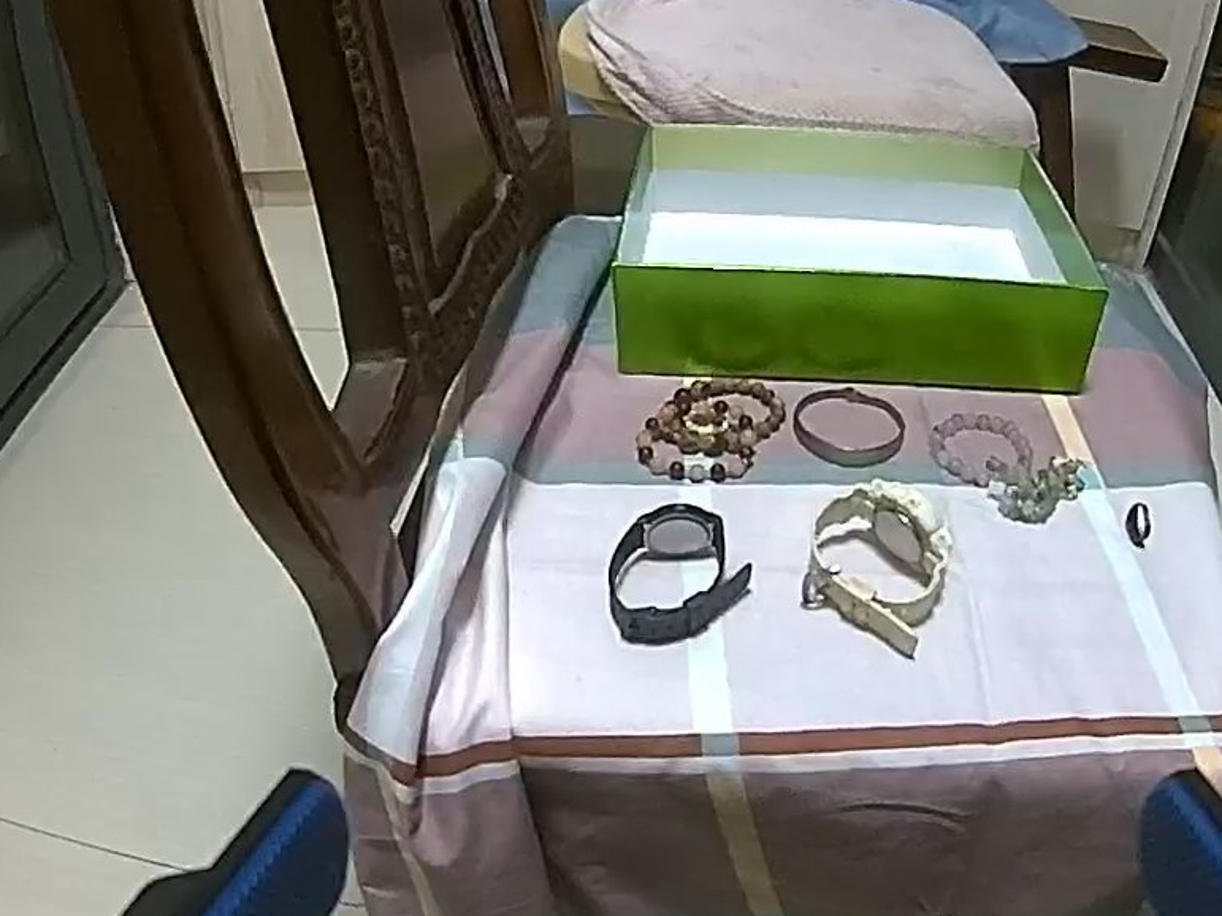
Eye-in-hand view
Q1. For a robot that picked up the green box at <875, 290>, which way would it carry it to reach the black watch at <672, 533>, left or right in the frame?
(1) left (2) right
A1. 1

Q2. Would a person carrying the black watch at <672, 533> over to the cream watch at <883, 512> have to move it toward the right or the left side of the photo?
(1) right (2) left
A2. 1

Q3. Is the cream watch at <883, 512> less broad than 3 cm?
(1) No (2) Yes
A3. 1

Q4. Which direction on screen, down or up, brings the green box at <875, 290> to the black watch at <672, 533>?
(1) up (2) down
A4. 2

Q5. In screen terms, is the green box at <875, 290> up or down from the cream watch at <883, 512>?
(1) up (2) down
A5. 1

